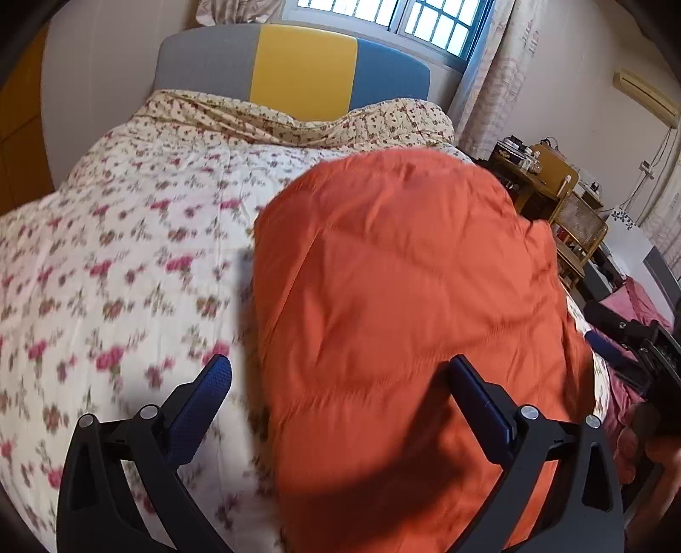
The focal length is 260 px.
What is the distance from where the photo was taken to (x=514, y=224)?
0.166 meters

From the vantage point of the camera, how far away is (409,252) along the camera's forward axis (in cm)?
14.6

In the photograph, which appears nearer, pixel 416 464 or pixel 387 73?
pixel 416 464

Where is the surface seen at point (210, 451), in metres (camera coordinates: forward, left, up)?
(0.133, 0.087, -0.111)

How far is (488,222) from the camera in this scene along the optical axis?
0.157 m

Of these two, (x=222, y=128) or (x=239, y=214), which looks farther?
(x=222, y=128)

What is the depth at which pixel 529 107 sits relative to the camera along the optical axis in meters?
1.235

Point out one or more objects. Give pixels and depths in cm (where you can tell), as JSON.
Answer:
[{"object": "floral bed cover", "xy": [127, 264], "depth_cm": 21.2}, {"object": "headboard", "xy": [297, 68], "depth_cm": 70.8}, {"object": "chair", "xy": [566, 204]}, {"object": "barred window", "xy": [408, 21]}, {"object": "orange garment", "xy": [404, 297], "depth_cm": 13.5}]

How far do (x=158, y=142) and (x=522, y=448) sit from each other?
866 mm

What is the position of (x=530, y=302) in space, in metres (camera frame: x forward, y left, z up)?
(0.139, -0.123, -0.011)

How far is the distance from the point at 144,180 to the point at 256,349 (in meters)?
0.347

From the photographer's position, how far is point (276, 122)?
75.1cm

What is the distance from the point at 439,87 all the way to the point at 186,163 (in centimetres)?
140.0

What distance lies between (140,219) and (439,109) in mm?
1209

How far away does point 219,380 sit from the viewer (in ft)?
0.318

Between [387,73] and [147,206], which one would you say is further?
[387,73]

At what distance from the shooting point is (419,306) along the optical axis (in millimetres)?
132

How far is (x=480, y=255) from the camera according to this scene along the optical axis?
0.143 m
